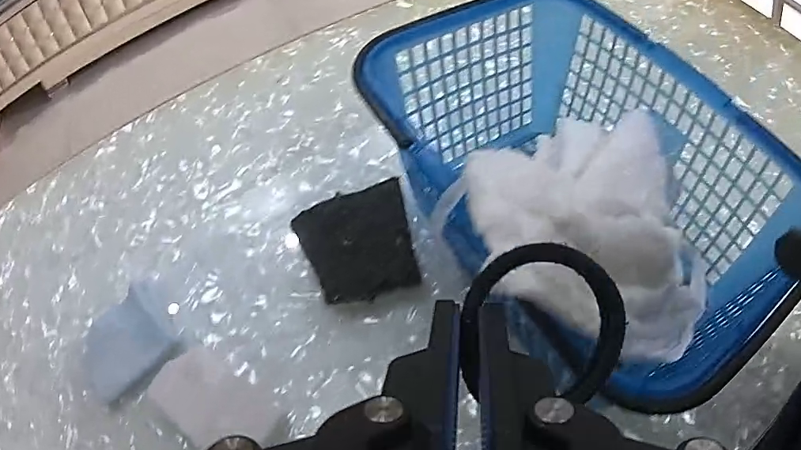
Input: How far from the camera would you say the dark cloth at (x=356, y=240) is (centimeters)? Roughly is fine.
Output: Approx. 34 centimeters
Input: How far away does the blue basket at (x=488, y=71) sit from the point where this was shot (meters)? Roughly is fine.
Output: Approx. 0.35 meters
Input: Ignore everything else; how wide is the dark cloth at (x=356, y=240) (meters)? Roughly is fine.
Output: Approx. 0.08 meters
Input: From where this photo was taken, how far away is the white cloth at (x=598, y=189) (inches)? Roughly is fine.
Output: Approx. 10 inches
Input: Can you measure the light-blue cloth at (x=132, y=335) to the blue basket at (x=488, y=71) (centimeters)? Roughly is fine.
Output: Approx. 34 centimeters
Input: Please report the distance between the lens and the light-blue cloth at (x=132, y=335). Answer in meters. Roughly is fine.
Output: Approx. 0.29 meters
